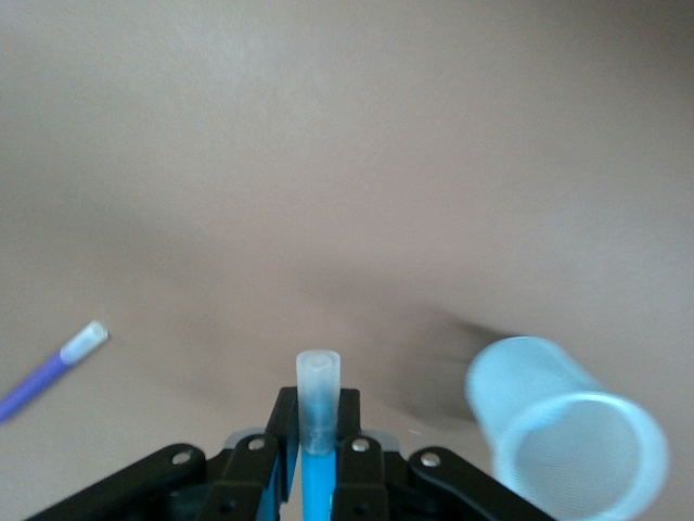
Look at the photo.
**Compute the norm of the vector from pixel [569, 150] to the pale blue cup at [565, 433]. Report lengths in millimeters.**
209

**What is the depth value of the pale blue cup at [565, 433] (millimeters)?**
311

**how far away is the blue marker at [318, 429] from pixel [630, 58]
Report lengths in millimeters.**
319

**How far is the blue marker at [318, 429] from me, looking through this camera (millimeters)?**
148

